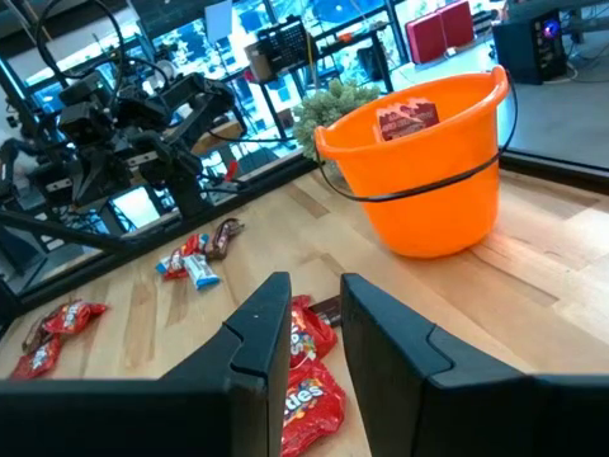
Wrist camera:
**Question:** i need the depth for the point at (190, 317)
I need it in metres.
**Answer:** ~0.471 metres

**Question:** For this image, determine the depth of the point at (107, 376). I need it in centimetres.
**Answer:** ~43.1 centimetres

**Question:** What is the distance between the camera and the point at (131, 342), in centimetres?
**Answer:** ~47.3 centimetres

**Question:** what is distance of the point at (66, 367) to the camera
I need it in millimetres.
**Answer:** ~480 millimetres

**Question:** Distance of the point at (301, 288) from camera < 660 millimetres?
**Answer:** yep

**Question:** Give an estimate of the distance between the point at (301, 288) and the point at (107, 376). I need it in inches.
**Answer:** ~9.0 inches

